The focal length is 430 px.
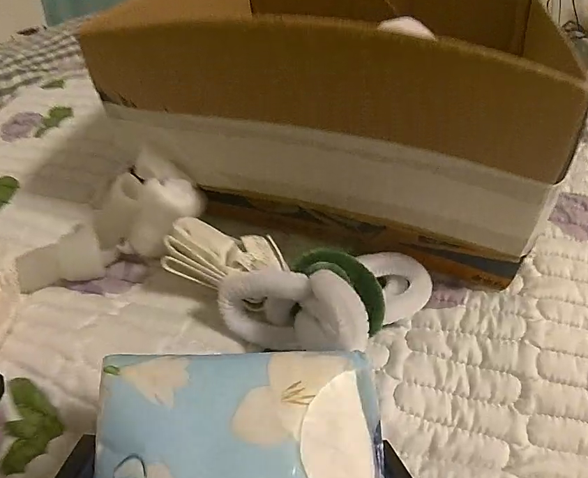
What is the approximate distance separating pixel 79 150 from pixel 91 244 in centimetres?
11.9

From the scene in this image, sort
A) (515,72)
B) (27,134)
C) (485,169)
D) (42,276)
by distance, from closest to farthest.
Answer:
(515,72)
(485,169)
(42,276)
(27,134)

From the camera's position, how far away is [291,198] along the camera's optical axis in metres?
0.196

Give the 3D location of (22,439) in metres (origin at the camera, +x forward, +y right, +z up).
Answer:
(0.137, -0.112, -0.079)

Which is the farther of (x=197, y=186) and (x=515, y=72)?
(x=197, y=186)

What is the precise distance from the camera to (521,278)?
19.6 cm

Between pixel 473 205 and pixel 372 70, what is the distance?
6.6cm

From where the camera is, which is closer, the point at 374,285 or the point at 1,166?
the point at 374,285

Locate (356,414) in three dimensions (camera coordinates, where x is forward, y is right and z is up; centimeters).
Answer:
(9.9, 1.6, -4.2)

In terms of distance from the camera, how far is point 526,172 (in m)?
0.144

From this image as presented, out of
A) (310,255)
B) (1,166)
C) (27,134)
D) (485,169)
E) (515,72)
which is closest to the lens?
(515,72)

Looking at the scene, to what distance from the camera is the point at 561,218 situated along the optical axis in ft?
0.723

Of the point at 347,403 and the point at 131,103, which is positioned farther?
the point at 131,103

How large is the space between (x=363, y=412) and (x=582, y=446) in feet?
0.384

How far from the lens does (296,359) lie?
0.350ft

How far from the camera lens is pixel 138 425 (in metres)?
0.091

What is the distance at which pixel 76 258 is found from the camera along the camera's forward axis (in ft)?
0.664

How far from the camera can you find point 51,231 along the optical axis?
230 mm

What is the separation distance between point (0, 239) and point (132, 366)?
0.618 feet

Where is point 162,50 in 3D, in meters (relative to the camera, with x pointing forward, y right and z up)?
(0.162, -0.050, 0.081)

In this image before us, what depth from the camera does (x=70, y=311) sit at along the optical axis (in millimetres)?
188

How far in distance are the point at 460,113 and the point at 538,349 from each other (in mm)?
107

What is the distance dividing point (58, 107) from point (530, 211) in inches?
14.14
